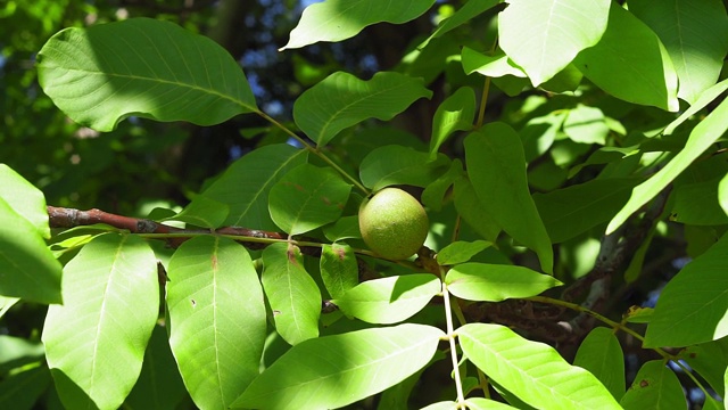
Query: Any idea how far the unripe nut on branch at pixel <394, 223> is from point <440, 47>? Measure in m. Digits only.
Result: 0.300
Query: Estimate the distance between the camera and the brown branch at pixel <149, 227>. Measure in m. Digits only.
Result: 0.742
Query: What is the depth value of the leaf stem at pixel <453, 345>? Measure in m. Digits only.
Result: 0.680
